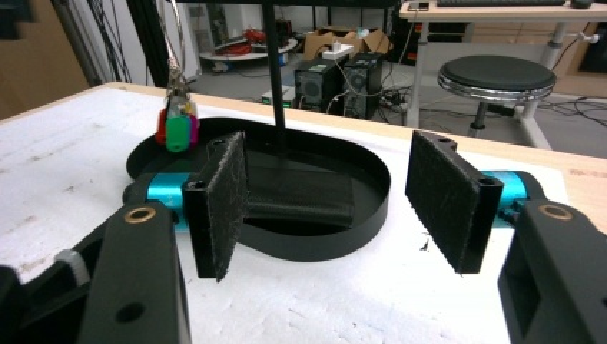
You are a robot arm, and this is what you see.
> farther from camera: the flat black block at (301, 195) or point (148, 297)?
The flat black block at (301, 195).
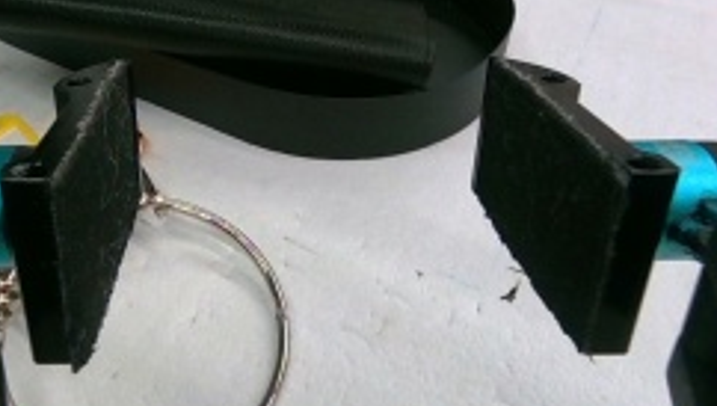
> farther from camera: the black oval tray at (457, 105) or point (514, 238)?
The black oval tray at (457, 105).
